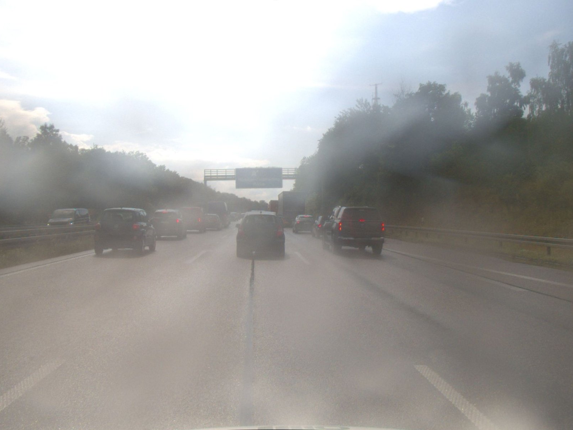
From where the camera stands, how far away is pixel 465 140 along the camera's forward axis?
64929 millimetres

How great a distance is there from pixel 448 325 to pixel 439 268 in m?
8.44

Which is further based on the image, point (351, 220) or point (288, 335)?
point (351, 220)

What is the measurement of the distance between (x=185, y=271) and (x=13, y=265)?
5.13 metres

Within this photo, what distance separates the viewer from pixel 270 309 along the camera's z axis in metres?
9.28

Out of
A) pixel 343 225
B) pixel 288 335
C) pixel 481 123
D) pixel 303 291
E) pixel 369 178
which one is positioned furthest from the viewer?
pixel 369 178

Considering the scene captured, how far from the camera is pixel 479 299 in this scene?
10.6m

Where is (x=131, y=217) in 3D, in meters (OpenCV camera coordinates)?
(-5.47, 0.08, 20.30)

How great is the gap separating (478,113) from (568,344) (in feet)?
199

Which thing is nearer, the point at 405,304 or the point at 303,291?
the point at 405,304

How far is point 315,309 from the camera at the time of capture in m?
9.33

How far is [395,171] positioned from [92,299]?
4733cm

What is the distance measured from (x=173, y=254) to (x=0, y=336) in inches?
571

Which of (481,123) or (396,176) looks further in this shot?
(481,123)

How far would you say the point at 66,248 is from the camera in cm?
2104

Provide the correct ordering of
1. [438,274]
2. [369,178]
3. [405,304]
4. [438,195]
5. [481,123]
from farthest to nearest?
[369,178] > [481,123] > [438,195] > [438,274] > [405,304]

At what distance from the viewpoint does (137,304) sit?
973cm

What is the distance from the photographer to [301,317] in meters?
8.68

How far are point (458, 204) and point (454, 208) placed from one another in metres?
0.76

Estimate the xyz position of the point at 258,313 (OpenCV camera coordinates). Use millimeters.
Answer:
(-438, 1467, 9004)

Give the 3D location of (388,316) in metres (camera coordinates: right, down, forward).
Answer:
(1.53, 1.46, 8.76)

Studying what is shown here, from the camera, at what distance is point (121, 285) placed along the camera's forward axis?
39.8 ft

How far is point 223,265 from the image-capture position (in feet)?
56.7
